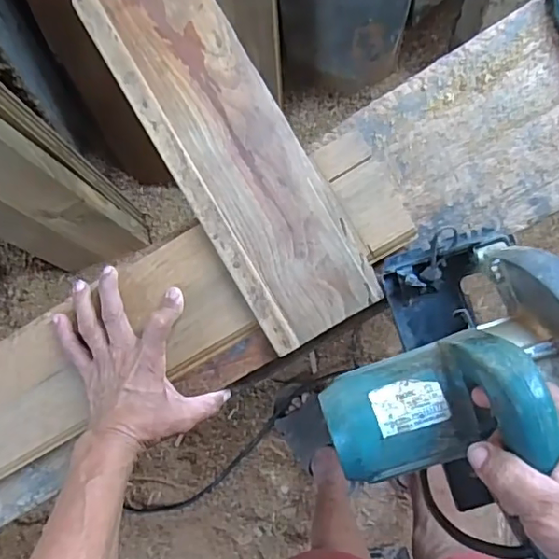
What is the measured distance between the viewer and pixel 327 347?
3.873 ft

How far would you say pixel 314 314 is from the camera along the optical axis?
53.0cm

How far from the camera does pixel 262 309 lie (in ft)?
1.728

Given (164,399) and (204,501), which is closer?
(164,399)

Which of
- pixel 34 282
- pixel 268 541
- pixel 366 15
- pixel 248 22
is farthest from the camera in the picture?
pixel 268 541

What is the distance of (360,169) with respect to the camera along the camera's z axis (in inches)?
20.89

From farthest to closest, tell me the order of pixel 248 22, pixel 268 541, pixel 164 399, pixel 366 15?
pixel 268 541 > pixel 366 15 > pixel 248 22 > pixel 164 399

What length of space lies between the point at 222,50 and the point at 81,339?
1.013 feet

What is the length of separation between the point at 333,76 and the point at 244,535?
97.2 cm

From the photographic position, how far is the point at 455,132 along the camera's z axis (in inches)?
21.67

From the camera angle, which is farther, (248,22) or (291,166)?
(248,22)

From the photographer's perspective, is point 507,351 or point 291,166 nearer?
point 507,351

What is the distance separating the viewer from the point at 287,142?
0.525 metres

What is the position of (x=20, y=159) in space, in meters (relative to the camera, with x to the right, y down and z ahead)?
(-0.350, -0.162, 0.742)

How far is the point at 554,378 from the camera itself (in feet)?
1.303

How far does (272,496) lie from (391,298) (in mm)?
839

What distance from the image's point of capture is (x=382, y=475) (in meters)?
0.416

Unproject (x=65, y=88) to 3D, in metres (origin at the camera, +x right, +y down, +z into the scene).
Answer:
(-0.357, -0.318, 0.924)

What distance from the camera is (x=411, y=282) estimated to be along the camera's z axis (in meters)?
0.509

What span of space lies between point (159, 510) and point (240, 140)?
1.004 metres

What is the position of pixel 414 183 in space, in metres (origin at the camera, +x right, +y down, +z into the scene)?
(0.134, -0.095, 0.558)

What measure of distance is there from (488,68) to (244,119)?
9.37 inches

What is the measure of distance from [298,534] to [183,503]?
0.879 ft
